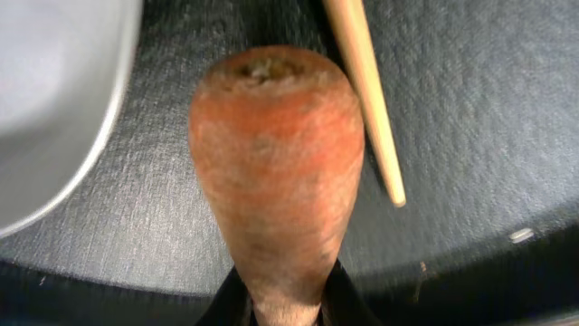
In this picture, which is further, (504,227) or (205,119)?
(504,227)

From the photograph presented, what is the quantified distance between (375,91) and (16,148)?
0.096m

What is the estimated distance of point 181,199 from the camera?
93mm

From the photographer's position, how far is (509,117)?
73 millimetres

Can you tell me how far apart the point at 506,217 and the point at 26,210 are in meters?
0.155

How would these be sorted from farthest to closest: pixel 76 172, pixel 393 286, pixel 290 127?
pixel 393 286
pixel 76 172
pixel 290 127

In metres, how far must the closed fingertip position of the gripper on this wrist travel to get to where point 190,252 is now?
0.040

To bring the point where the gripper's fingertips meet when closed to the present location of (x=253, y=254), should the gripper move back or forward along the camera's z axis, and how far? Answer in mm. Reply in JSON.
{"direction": "back", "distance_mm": 29}

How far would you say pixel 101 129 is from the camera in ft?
0.244

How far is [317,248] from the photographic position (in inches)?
2.65

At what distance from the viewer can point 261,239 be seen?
6.4 cm

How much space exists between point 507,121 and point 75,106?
107 millimetres

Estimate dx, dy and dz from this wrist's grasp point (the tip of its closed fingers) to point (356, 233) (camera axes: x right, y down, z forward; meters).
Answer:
(0.024, -0.010, 0.007)

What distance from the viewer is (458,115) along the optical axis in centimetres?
7.3

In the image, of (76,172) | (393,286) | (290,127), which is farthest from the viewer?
(393,286)

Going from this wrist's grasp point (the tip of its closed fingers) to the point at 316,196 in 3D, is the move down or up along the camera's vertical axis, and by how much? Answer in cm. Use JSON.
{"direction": "up", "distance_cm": 2.7}

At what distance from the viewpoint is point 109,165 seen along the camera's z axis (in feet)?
0.277

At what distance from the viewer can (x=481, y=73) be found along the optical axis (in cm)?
6.6

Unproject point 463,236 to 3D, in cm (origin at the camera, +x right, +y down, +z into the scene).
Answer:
(6.0, 2.5, 10.2)

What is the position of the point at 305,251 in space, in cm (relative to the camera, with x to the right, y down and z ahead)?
(0.3, 2.0, 6.7)

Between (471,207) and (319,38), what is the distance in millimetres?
72

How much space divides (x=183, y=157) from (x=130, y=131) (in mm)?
15

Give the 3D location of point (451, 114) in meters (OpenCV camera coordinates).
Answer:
(0.040, -0.012, 0.072)

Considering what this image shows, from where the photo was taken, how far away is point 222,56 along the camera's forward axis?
0.213ft

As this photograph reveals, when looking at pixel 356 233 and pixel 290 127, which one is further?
pixel 356 233

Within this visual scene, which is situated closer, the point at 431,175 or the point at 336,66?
the point at 336,66

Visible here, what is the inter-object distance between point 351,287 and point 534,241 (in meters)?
0.075
